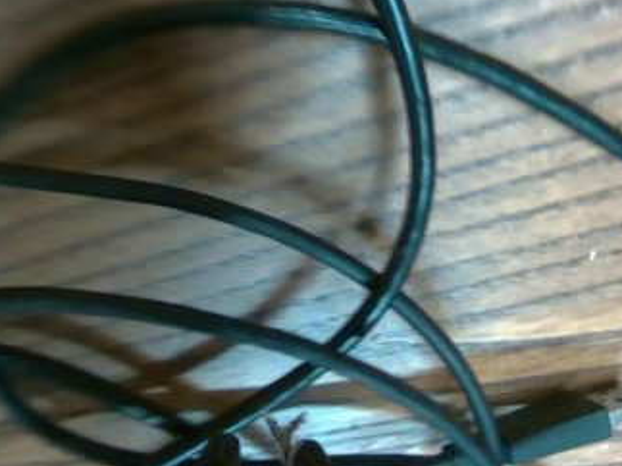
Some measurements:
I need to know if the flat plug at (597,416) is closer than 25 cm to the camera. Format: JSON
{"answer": true}
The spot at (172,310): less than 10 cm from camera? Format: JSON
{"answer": false}
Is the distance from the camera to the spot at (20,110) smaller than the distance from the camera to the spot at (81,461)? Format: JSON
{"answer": true}
